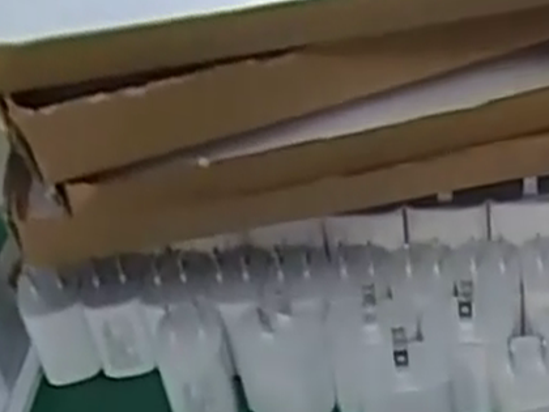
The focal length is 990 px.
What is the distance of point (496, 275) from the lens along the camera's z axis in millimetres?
446

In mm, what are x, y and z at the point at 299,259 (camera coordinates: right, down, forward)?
(12, 26, 474)

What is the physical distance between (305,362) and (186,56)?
5.48 inches

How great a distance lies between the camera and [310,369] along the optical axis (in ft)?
1.411

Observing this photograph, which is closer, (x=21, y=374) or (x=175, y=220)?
(x=175, y=220)

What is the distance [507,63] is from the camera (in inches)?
17.34

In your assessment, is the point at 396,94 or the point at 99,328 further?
the point at 99,328

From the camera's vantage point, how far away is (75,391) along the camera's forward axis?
1.663 feet

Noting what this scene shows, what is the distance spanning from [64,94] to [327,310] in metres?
0.147

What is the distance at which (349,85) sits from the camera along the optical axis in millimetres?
423

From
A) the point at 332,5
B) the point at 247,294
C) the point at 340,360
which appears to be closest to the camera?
the point at 332,5

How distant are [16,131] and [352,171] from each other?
5.33 inches

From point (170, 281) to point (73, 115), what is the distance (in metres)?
0.116

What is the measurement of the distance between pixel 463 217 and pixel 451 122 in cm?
8.1

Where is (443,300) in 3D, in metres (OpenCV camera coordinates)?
(0.076, 0.042, 0.441)

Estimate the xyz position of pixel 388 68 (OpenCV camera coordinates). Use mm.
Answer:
(49, -58, 421)

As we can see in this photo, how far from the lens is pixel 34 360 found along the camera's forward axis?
1.625 feet

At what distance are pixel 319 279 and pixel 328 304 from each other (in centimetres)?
1.9

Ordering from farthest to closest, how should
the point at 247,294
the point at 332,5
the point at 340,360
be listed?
the point at 247,294, the point at 340,360, the point at 332,5

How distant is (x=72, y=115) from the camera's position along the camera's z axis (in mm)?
393

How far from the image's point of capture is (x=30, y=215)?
1.364ft

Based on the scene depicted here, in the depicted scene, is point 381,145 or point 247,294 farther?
point 247,294

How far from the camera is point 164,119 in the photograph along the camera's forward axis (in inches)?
16.00
